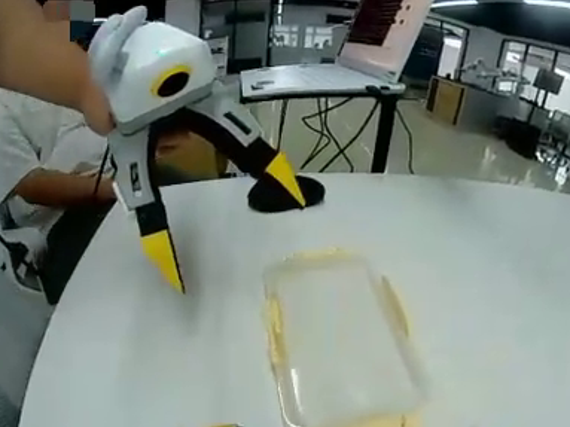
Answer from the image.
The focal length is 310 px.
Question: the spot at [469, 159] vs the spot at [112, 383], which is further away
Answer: The spot at [469, 159]

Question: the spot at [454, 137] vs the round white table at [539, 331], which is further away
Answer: The spot at [454, 137]

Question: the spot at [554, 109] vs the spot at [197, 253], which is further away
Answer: The spot at [554, 109]

